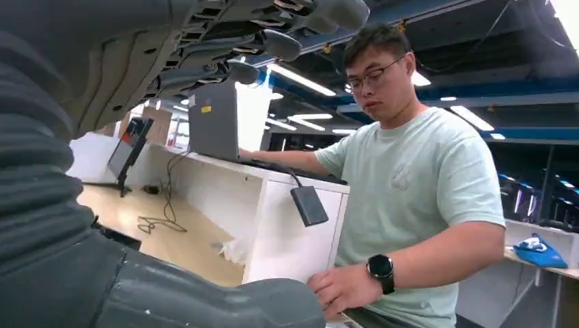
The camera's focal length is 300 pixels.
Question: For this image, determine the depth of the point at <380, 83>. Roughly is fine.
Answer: Approximately 29 in.

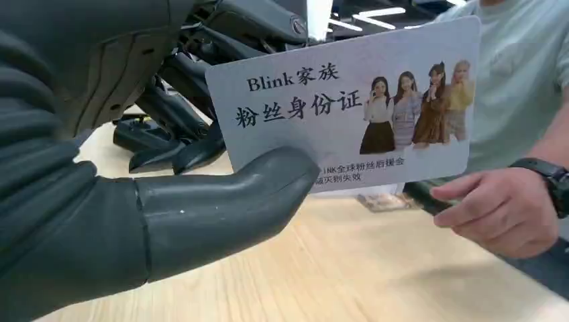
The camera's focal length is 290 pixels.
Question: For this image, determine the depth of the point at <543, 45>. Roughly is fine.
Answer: Approximately 21 in.

